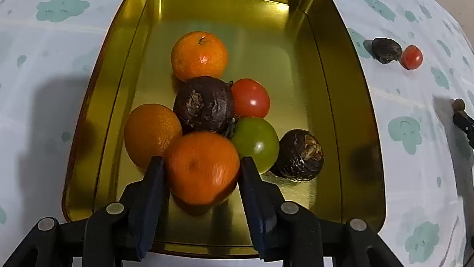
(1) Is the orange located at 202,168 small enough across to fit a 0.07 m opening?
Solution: Yes
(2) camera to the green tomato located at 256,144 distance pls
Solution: Around 12.9 cm
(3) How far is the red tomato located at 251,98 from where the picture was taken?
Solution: Around 15.0 cm
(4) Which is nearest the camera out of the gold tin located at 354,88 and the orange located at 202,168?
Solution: The orange
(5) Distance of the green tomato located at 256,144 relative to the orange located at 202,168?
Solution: Around 4.1 cm
